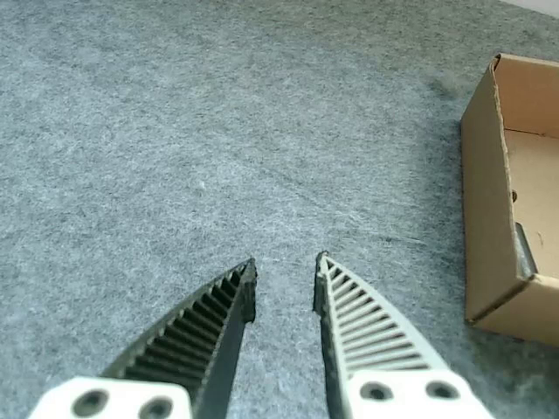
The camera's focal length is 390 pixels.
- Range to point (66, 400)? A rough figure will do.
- Roughly 7 centimetres
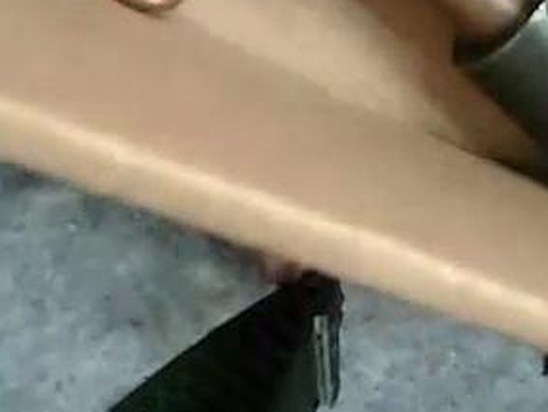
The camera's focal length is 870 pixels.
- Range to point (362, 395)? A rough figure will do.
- Roughly 13 centimetres
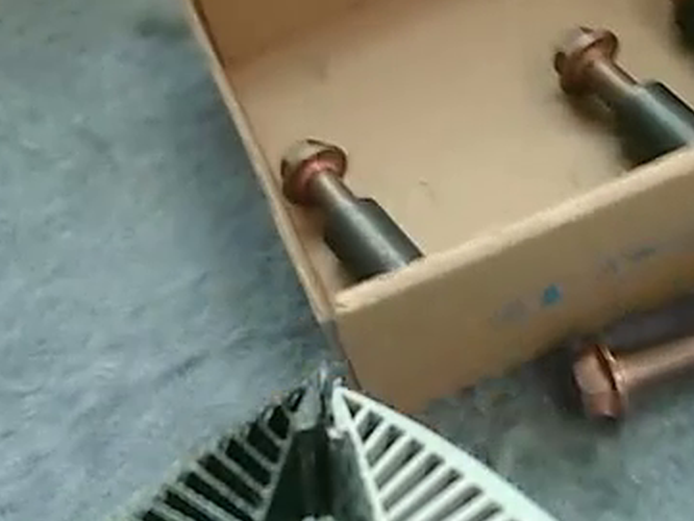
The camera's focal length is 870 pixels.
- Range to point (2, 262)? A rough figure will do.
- Roughly 27 centimetres
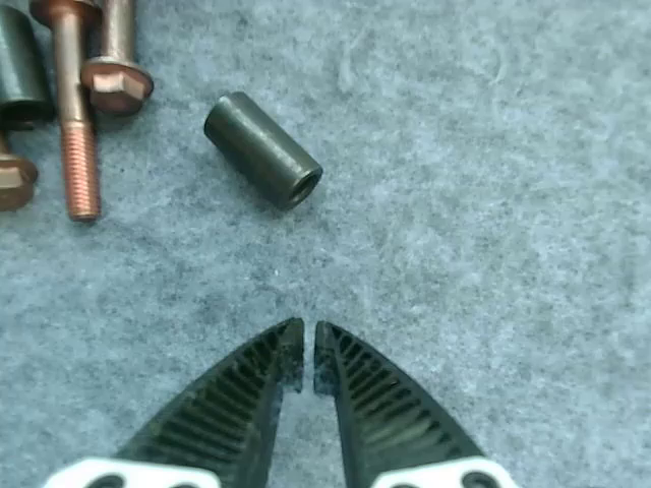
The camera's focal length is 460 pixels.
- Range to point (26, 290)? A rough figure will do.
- Roughly 14 centimetres
